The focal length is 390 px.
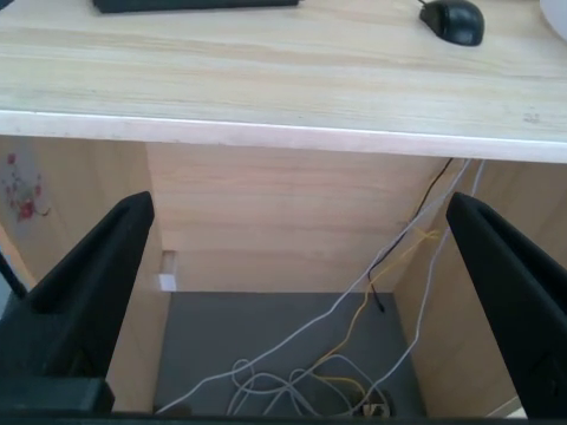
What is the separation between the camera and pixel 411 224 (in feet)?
3.671

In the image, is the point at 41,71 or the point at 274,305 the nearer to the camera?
the point at 41,71

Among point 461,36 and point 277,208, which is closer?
point 461,36

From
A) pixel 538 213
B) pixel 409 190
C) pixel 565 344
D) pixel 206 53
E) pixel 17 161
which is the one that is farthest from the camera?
pixel 409 190

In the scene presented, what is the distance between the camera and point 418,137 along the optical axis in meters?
0.256

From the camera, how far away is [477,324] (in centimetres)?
92.4

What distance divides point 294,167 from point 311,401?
0.666 m

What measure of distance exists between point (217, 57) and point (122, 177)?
1.516 feet

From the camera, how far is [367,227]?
1128 millimetres

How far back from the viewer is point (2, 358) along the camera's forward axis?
7.0 centimetres

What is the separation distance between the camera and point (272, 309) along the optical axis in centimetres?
127.8

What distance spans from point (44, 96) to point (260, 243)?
0.917 m

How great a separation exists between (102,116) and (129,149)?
559 millimetres

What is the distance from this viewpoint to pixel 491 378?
877 millimetres

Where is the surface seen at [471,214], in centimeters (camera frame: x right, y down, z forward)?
(5.9, 0.1, 12.4)

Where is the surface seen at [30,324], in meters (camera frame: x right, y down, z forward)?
(-0.051, 0.022, 0.077)

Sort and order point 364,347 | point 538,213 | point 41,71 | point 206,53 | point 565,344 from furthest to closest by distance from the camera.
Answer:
1. point 364,347
2. point 538,213
3. point 206,53
4. point 41,71
5. point 565,344

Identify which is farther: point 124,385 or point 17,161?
point 124,385

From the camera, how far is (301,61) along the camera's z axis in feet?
1.086

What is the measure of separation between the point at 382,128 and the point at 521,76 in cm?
21.3

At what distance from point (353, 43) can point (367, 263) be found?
3.097 ft

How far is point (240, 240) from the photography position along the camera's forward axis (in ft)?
3.688

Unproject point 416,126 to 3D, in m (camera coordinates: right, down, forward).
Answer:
(0.090, -0.057, 0.268)
